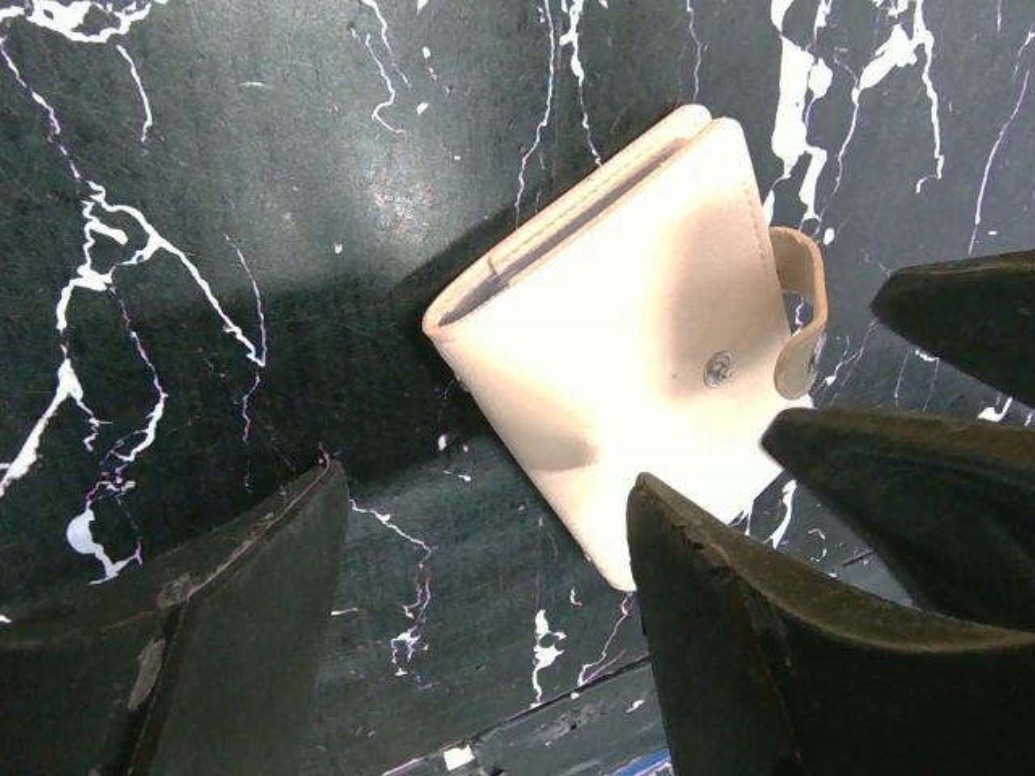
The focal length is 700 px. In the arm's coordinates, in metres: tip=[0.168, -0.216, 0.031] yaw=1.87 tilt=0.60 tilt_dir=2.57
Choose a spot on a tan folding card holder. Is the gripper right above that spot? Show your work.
Tan folding card holder: pixel (621, 348)
Where the gripper would land: (448, 439)
Gap right in the image ≈ 0.033 m
Gap up in the image ≈ 0.024 m
Image right, in the arm's axes = (cos(yaw), sin(yaw)) = (cos(1.87), sin(1.87)) = (-0.295, 0.956)
Image up, in the arm's axes = (-sin(yaw), cos(yaw)) = (-0.956, -0.295)
Move = gap right · image right + gap up · image up = 0.033 · (-0.295, 0.956) + 0.024 · (-0.956, -0.295) = (-0.033, 0.024) m
Goal = tip + move = (0.168, -0.216) + (-0.033, 0.024) = (0.135, -0.192) m
Length of the move = √((-0.033)² + 0.024²) = 0.041 m
Lined up (within 0.02 m)? 0.041 ≥ 0.02, so no
